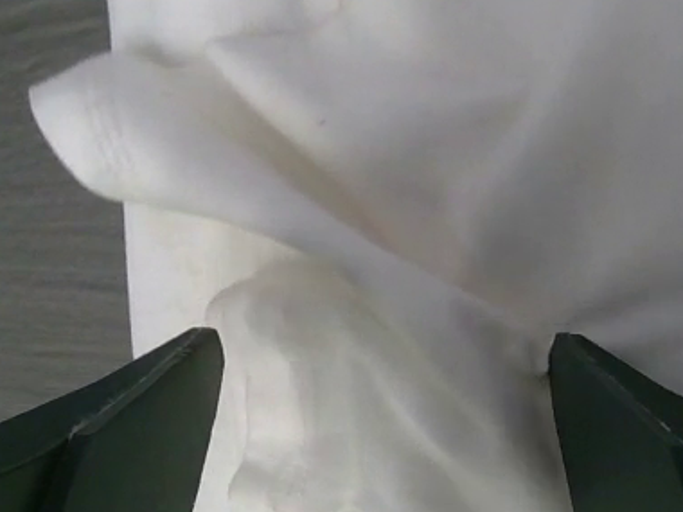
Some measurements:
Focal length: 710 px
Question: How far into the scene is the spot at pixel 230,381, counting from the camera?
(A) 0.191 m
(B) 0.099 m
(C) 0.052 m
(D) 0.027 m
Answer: A

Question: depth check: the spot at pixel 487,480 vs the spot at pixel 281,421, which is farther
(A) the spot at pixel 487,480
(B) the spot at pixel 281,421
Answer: B

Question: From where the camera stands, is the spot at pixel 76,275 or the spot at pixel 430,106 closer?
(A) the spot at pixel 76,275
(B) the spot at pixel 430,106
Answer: B

